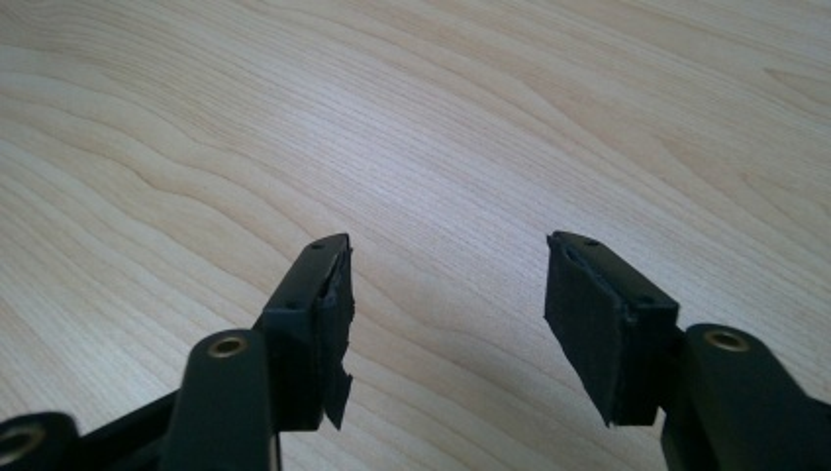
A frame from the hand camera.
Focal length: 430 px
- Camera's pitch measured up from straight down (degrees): 23
